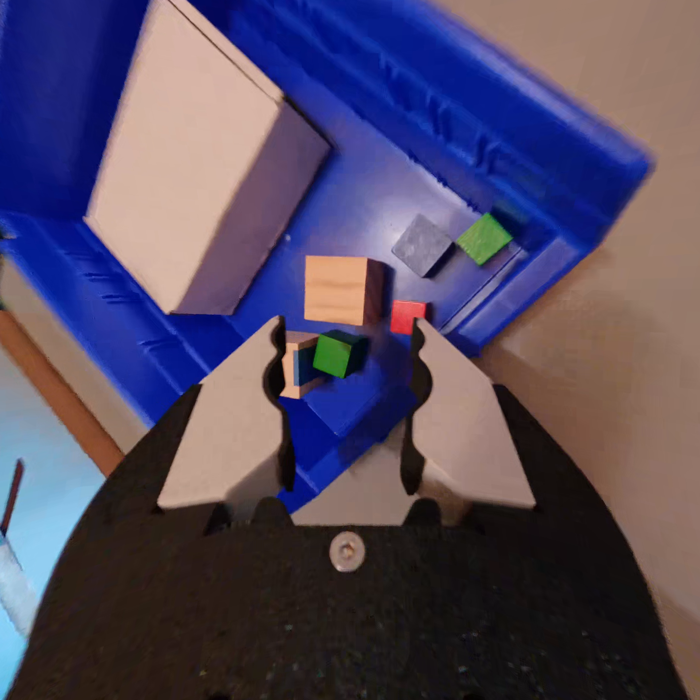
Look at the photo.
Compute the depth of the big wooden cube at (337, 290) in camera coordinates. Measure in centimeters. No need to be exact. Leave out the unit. 17
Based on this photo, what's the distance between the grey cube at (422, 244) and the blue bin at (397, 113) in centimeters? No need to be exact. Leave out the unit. 6
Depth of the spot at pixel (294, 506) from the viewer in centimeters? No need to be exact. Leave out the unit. 18
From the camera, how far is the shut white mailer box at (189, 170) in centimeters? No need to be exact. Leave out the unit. 18
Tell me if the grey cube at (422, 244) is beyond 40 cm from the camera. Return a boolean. false
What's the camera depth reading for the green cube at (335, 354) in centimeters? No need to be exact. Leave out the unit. 20
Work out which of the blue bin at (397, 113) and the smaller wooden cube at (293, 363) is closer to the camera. blue bin
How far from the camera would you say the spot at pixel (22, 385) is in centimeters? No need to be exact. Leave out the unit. 38
